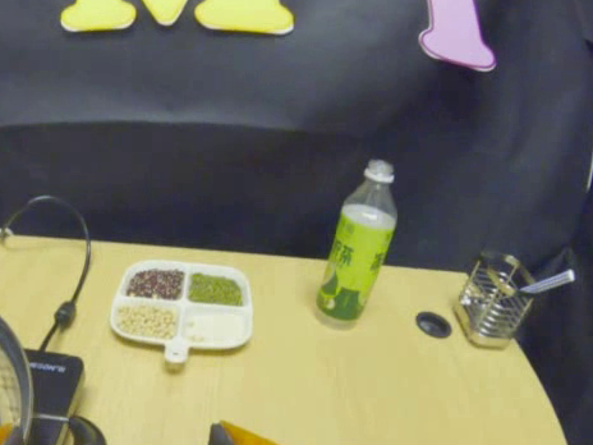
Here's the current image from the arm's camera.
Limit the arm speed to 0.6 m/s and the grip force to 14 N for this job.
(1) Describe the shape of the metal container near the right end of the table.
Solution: It is an open-topped, box-like basket with slatted sides.
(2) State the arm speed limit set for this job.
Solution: 0.6 m/s
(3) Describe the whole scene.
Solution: A pale wooden table stands in front of a dark cloth backdrop with yellow and purple shapes along its top. On the table are a white sectioned tray with small beans or grains, a clear bottle with a green label, and a metal holder with something silvery sticking out. A black device and a cable are at the left, and orange tips show at the bottom edge.
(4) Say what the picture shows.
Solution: A light wooden table holds a divided tray of beans or grains, a labelled drink bottle, a metal holder and a black device with a cable.
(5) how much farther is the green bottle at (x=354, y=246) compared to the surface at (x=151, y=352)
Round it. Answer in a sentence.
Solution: The additional distance from the camera to the green bottle at (x=354, y=246), beyond the surface at (x=151, y=352), is 3 inches.
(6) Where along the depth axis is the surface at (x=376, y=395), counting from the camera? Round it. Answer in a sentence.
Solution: The z-distance from the camera to the surface at (x=376, y=395) is 16 inches.
